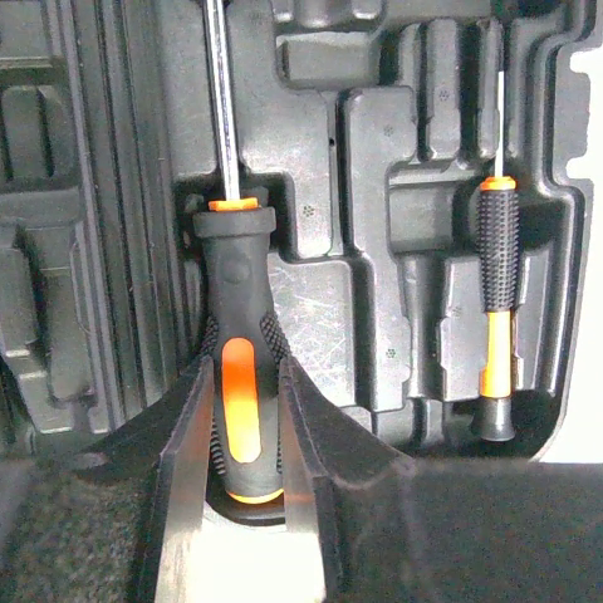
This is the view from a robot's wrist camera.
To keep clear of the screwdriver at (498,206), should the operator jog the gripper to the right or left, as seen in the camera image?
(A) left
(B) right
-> (A)
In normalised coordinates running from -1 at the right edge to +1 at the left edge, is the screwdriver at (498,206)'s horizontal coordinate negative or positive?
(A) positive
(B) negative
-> (B)
